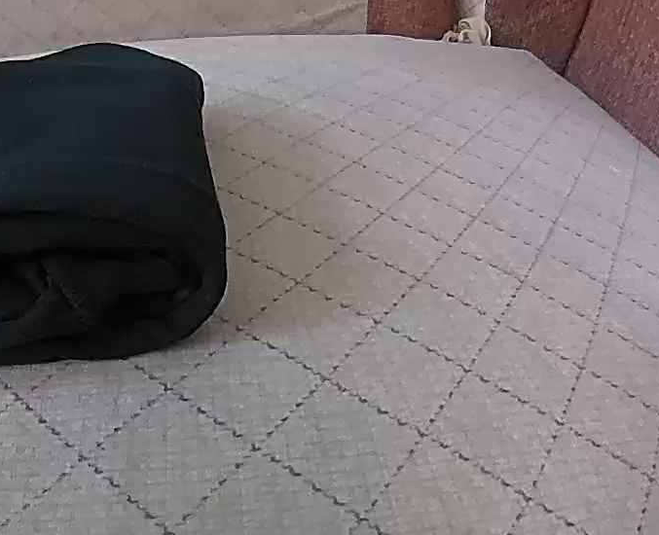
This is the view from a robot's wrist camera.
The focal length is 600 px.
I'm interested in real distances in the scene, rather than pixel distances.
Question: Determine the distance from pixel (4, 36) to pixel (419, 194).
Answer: 483mm

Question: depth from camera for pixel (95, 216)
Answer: 159mm

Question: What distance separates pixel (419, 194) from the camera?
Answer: 287mm

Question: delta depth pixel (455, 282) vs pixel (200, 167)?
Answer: 38mm

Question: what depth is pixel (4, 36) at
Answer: 529mm

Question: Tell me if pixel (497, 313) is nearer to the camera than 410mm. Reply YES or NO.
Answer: YES

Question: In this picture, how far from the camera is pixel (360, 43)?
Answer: 524mm

